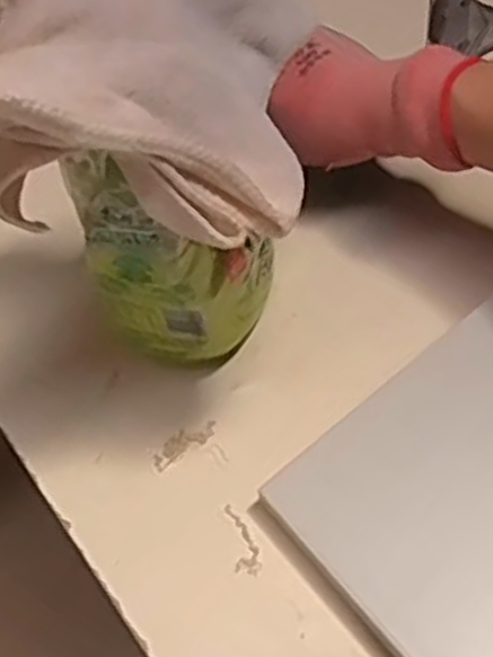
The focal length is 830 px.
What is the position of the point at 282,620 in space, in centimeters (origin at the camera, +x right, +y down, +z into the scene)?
(1.7, 12.2, 35.7)

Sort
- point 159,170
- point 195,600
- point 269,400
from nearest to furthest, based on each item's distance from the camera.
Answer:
point 159,170
point 195,600
point 269,400

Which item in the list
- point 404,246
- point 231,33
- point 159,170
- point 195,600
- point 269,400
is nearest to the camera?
point 159,170

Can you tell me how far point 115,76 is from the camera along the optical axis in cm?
25.8

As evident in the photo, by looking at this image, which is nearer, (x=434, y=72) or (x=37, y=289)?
(x=434, y=72)

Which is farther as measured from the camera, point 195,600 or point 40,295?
point 40,295

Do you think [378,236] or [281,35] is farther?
[378,236]

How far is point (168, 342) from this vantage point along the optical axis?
15.59 inches

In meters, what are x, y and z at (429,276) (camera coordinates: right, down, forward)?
(0.098, -0.028, 0.433)

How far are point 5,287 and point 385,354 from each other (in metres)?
0.199

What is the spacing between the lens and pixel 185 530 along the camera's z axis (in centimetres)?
38.2

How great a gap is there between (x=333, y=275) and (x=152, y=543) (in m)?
0.160

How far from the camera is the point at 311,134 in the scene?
42.2 cm

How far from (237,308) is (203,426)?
59 millimetres

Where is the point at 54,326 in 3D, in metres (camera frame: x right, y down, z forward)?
(-0.094, -0.002, 0.442)

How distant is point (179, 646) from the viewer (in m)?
0.358

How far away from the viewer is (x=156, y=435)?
0.406 metres

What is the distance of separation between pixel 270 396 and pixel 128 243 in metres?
0.118

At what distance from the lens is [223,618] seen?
0.361 meters

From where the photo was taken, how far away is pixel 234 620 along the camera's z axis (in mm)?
360

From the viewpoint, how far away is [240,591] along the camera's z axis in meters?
0.366

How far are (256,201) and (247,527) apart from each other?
165 millimetres

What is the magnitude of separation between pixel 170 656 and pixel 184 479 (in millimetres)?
74
